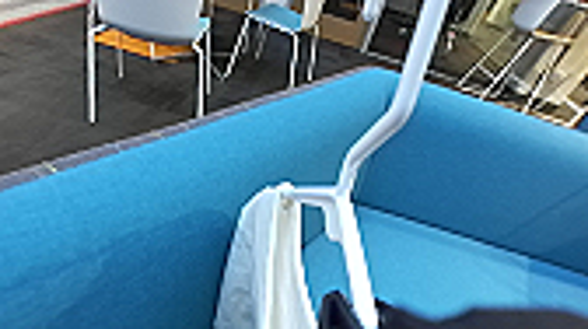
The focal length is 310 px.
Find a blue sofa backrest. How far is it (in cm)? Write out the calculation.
Location: (477, 173)
Opposite edges: (469, 237), (508, 109)
Size in pixels = √((508 - 469)² + (237 - 109)²) = 134 px
True size ≈ 34.0 cm
Distance from the camera = focal length · true size / size in pixels = 310 · 34.0 / 134 = 78.7 cm
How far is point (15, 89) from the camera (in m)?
1.720
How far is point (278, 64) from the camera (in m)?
2.839
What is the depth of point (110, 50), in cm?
229.8
